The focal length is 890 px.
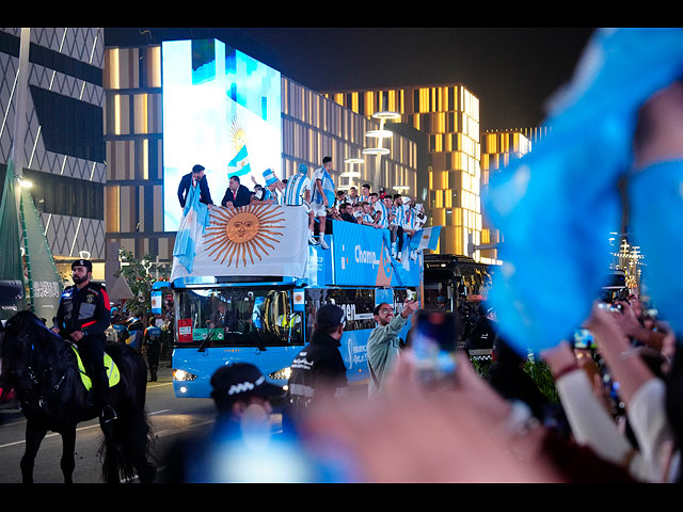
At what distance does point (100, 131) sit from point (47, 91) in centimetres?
748

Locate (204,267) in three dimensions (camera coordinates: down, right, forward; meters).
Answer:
(0.18, -2.25, 14.60)

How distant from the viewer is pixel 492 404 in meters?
1.70

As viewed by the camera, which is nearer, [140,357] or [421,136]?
[140,357]

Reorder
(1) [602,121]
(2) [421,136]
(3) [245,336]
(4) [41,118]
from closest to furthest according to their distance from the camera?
(1) [602,121], (3) [245,336], (4) [41,118], (2) [421,136]

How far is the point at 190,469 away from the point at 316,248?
1129 cm

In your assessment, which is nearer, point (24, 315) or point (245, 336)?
point (24, 315)

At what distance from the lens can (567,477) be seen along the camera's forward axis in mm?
1697

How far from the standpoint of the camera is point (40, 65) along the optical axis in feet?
164

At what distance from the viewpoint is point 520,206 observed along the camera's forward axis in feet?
5.22

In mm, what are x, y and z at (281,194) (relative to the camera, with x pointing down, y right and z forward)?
(-1244, -1222, 18016)

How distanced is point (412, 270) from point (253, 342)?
932 centimetres

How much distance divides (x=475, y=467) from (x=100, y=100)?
2347 inches

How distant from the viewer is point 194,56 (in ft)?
193

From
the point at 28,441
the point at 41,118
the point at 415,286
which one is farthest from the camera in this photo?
the point at 41,118

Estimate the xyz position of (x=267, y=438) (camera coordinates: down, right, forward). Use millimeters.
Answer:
(716, -290, 3477)

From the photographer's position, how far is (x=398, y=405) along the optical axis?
1.75 metres

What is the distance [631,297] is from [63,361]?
8002 mm

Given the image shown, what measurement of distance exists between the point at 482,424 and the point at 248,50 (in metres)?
63.0

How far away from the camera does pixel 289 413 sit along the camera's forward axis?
5219mm

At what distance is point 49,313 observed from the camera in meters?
18.2

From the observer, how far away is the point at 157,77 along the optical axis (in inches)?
2650

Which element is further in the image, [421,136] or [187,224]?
[421,136]
